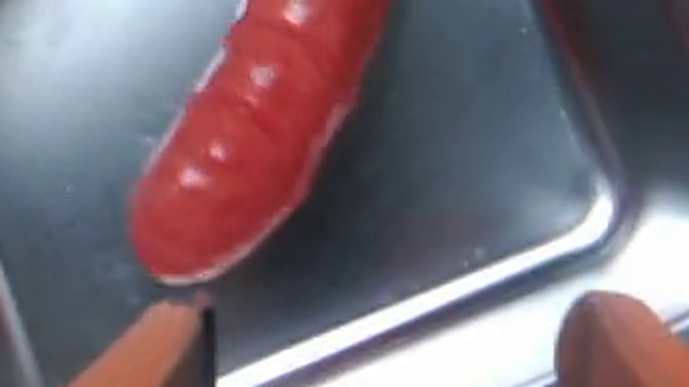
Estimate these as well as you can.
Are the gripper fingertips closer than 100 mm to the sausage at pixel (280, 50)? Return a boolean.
True
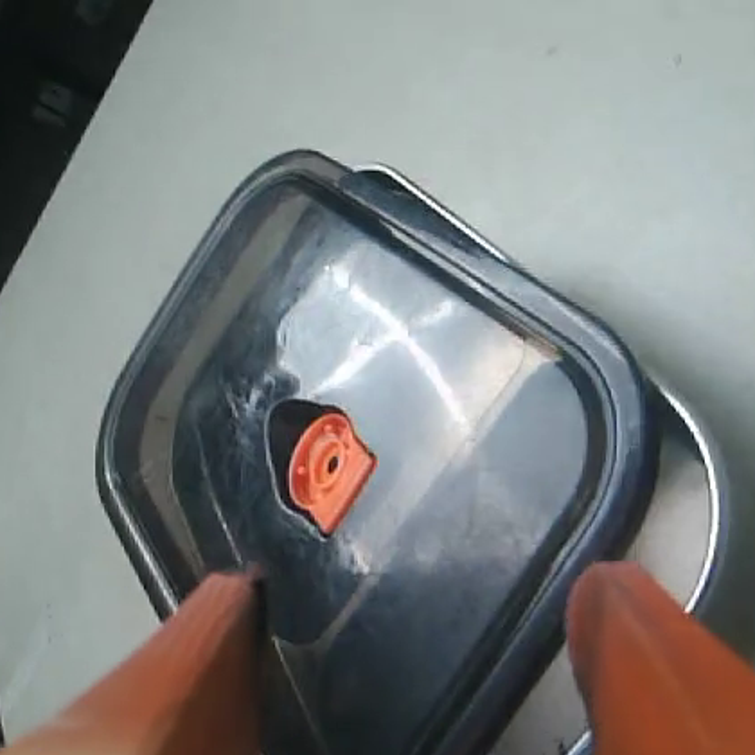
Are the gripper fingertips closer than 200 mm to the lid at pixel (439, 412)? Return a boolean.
True
